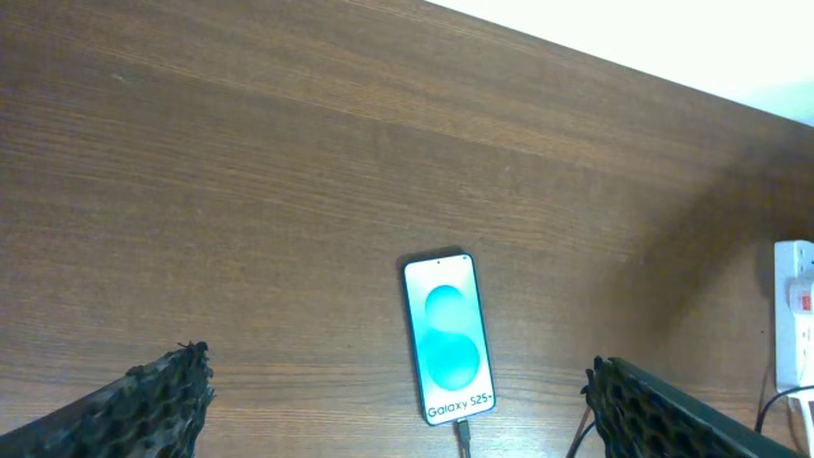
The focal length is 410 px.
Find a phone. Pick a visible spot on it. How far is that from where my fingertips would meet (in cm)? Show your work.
Where the fingertips would meet: pixel (403, 376), depth ~ 9.5 cm
Phone: pixel (455, 387), depth ~ 40.1 cm
Forward = object depth - fingertip depth = 40.1 - 9.5 = 30.6 cm
Right of the fingertips ~ 4.7 cm
Down from the fingertips ~ 11.9 cm
Straight-line distance = sqrt(forward**2 + right**2 + down**2) = sqrt(30.6**2 + 4.7**2 + 11.9**2) = 33.2 cm
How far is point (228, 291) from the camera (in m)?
0.358
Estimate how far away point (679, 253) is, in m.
0.520
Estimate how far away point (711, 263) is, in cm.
53.5
